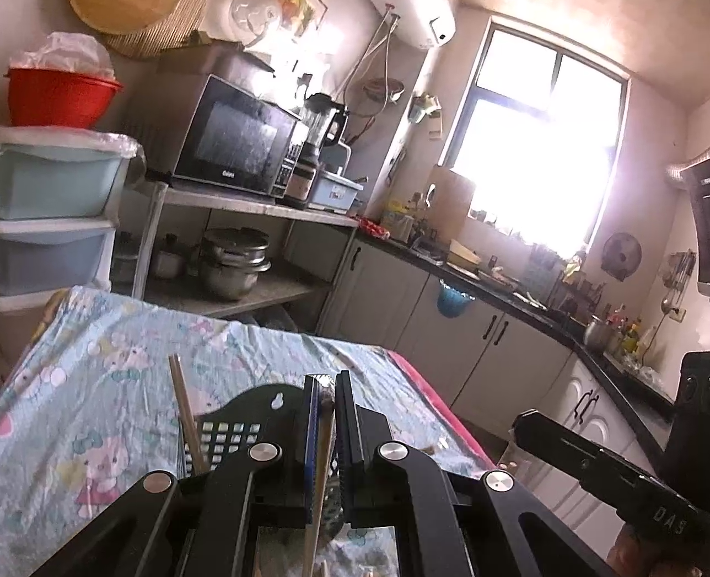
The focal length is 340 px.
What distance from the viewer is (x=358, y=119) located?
1.804 metres

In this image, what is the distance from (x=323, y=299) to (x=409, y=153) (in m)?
1.122

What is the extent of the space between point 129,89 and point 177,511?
1.075m

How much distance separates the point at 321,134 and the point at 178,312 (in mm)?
844

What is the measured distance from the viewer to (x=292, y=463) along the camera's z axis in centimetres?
7.3

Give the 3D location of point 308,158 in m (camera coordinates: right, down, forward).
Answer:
(-0.156, -0.460, 1.130)

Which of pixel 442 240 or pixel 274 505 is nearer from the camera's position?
pixel 274 505

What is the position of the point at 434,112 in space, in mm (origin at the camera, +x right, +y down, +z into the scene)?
(539, -1145, 1968)

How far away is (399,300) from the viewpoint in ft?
5.460

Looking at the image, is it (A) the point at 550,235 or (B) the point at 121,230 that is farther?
(A) the point at 550,235

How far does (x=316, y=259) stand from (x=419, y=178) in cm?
88.6

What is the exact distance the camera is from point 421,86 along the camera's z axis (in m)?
1.837

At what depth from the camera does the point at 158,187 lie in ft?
2.011

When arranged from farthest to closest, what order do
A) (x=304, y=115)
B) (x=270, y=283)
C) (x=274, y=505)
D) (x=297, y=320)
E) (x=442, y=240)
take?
(x=442, y=240), (x=297, y=320), (x=270, y=283), (x=304, y=115), (x=274, y=505)

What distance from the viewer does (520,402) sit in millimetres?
1488

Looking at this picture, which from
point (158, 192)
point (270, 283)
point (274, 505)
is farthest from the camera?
point (270, 283)

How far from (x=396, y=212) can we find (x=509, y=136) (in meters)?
0.980

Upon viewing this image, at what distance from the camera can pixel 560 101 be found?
1.793 meters

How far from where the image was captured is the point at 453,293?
4.811 feet

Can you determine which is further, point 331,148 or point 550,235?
point 550,235

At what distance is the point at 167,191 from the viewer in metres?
0.635

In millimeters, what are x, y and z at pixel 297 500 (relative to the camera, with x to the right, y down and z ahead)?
(-11, 45, 62)

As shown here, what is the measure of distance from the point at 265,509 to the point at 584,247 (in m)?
2.283
